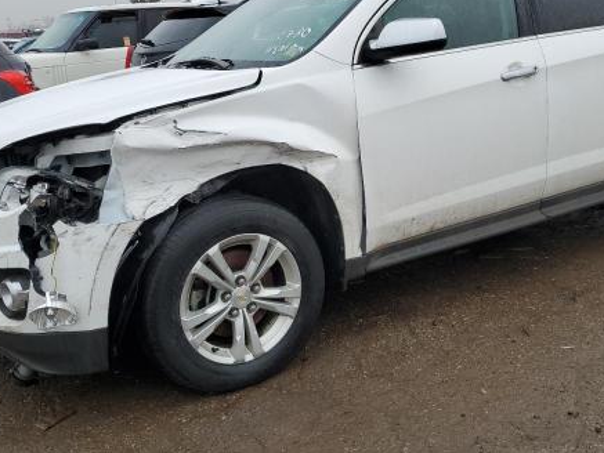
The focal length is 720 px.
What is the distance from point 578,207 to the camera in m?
3.97

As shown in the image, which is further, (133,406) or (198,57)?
(198,57)

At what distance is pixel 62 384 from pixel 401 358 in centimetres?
149

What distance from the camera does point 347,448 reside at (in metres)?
2.62

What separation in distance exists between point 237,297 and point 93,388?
0.80 meters

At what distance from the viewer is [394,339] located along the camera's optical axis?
3463 millimetres

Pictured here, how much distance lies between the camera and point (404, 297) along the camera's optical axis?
3950 mm

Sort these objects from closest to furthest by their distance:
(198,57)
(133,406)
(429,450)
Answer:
(429,450) → (133,406) → (198,57)

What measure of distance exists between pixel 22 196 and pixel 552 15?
9.18ft

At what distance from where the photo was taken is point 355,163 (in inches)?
123

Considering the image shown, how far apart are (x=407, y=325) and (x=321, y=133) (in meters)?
1.14

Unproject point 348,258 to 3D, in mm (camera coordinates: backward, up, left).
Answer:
(-3214, -144, -211)

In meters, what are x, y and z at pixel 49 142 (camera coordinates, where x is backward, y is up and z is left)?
(-2.78, 0.32, 0.97)

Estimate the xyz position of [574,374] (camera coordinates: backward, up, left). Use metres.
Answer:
(-3.00, -0.62, -1.14)

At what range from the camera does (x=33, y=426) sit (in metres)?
2.92

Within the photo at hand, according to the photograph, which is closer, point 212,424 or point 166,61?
point 212,424

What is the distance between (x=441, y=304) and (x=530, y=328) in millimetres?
515

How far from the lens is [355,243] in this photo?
321 centimetres

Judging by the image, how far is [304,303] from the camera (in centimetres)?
310

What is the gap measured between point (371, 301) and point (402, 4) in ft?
5.18

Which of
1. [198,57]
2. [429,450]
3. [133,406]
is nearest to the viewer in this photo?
[429,450]

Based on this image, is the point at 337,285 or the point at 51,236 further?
the point at 337,285

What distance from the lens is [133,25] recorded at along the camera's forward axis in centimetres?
992
